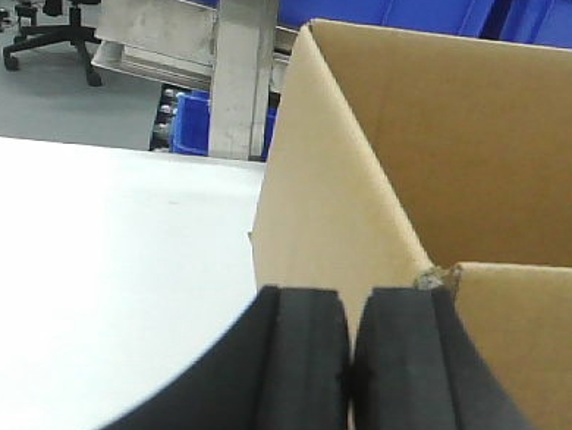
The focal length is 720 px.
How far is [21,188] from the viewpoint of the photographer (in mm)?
675

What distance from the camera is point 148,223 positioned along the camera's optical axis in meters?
0.648

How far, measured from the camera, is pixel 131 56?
79.4 cm

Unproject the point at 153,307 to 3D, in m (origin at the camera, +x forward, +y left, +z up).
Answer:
(0.541, 0.096, -0.067)

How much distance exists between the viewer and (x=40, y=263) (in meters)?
0.575

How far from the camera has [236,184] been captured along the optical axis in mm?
747

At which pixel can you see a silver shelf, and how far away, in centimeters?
(159, 30), 78.4 centimeters

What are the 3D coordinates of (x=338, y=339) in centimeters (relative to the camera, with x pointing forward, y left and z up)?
(9.3, -0.7, -1.6)

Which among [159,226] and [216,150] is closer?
[159,226]

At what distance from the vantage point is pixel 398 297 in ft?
0.327

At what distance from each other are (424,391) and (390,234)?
5.23 inches

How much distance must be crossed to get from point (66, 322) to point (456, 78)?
1.013 ft

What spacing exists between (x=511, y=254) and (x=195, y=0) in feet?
1.487

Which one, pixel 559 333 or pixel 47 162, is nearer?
pixel 559 333

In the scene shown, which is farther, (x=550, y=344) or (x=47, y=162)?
(x=47, y=162)

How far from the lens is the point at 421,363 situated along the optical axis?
0.281 ft

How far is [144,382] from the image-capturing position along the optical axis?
1.539 ft
